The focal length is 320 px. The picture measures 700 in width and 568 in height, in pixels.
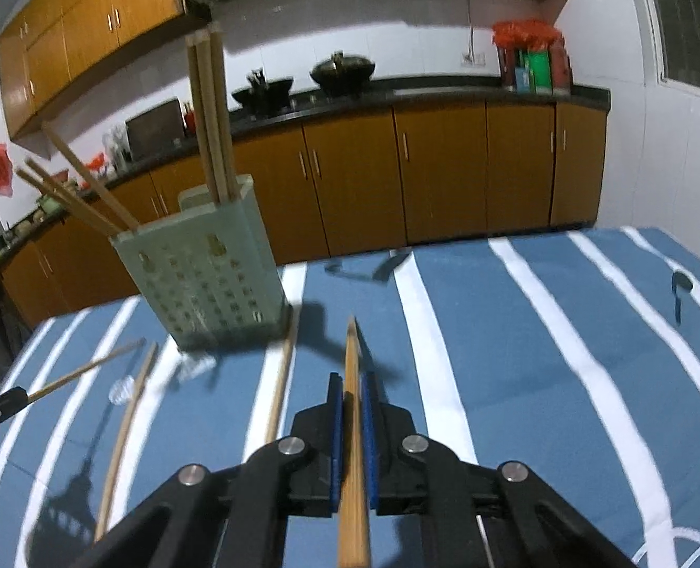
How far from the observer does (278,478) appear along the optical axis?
0.063 m

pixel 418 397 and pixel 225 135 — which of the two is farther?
pixel 418 397

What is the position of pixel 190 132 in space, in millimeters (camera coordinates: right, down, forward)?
(-946, -921, 1610)

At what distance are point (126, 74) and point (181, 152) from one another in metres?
1.051

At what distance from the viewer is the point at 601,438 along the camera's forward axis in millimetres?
156

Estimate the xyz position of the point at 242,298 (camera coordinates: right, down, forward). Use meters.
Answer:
(-0.094, 0.012, 0.271)

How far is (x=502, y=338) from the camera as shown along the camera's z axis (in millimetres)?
258

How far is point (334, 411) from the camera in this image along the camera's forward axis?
9.3 cm

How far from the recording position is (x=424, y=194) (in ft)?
4.634

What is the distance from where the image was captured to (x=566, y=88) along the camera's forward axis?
129.3 cm

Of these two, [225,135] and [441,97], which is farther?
[441,97]

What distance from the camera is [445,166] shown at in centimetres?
133.0

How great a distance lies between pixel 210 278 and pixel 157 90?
6.686 ft

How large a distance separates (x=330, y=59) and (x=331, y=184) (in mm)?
641

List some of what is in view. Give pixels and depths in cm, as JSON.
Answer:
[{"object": "holder", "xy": [207, 287], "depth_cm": 26.3}]

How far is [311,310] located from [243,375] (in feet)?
0.327

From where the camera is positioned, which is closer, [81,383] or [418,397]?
[418,397]

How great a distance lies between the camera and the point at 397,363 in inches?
10.10
